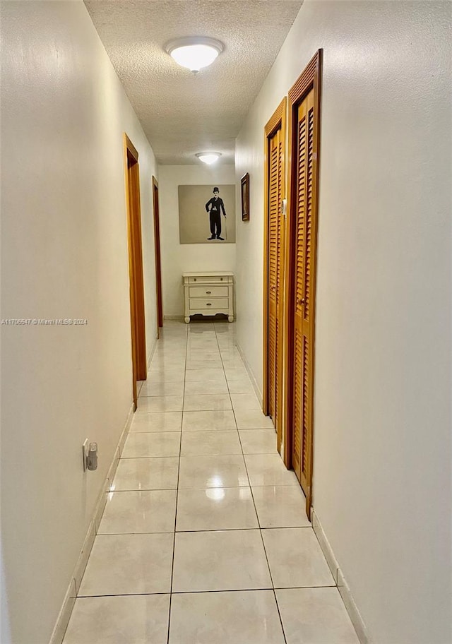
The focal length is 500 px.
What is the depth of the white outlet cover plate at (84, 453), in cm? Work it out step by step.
Endpoints: (85, 438), (84, 472)
Physical span ≈ 13.7 cm
Span in pixels = √((85 − 84)² + (472 − 438)²) = 34 px
Depth = focal length × physical span / span in pixels = 500 × 13.7 / 34 = 201.5 cm
